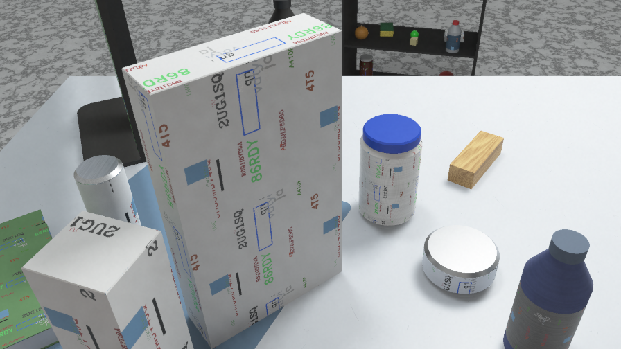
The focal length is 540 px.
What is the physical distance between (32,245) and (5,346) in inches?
5.87

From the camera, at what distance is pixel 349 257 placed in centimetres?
66.3

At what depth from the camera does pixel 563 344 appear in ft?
1.661

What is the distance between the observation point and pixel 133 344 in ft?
1.374

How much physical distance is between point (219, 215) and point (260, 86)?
0.122m

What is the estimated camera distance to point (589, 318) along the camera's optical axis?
1.897 feet

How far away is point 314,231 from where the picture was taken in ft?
1.881

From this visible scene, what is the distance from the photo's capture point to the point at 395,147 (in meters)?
0.627

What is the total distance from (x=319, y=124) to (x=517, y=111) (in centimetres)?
54.9

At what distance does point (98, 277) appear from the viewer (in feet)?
1.270

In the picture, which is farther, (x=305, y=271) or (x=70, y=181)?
(x=70, y=181)

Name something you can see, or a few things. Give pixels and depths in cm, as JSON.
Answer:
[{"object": "box", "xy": [246, 167], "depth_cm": 47.0}, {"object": "bottle", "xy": [551, 295], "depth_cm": 47.1}, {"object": "jar", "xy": [389, 169], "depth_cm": 64.3}, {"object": "block", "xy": [475, 159], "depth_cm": 76.7}]

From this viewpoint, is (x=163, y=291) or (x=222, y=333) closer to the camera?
(x=163, y=291)

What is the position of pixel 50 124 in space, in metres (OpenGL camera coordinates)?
(-0.455, 0.088, -0.942)

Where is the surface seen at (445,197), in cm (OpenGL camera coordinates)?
(18.8, -3.1, -74.8)

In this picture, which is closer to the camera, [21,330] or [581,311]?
[581,311]

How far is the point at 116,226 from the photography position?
430mm

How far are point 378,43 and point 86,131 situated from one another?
1.973 meters
